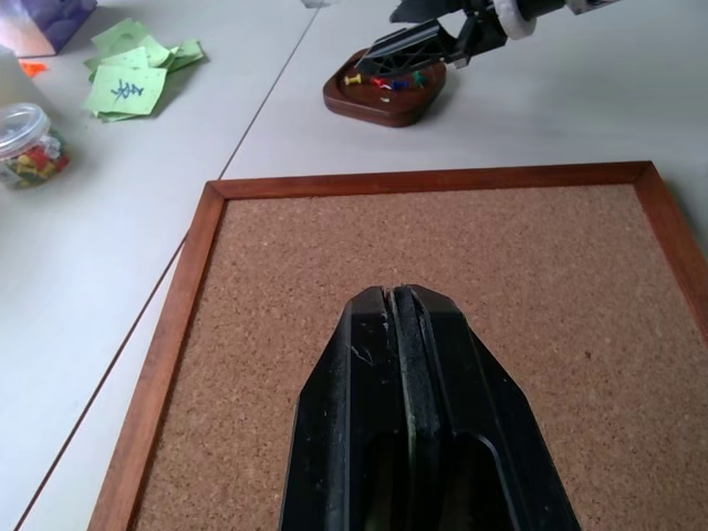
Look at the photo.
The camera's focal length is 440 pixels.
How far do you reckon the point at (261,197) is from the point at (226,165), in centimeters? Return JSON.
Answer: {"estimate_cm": 5.2}
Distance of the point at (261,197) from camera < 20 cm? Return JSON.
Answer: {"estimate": false}
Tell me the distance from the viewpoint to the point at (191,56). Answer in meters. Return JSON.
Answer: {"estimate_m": 0.405}
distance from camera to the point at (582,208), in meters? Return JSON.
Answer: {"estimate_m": 0.253}
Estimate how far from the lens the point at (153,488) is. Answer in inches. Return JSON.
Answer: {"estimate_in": 7.4}
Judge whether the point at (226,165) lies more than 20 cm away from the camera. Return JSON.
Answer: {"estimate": true}
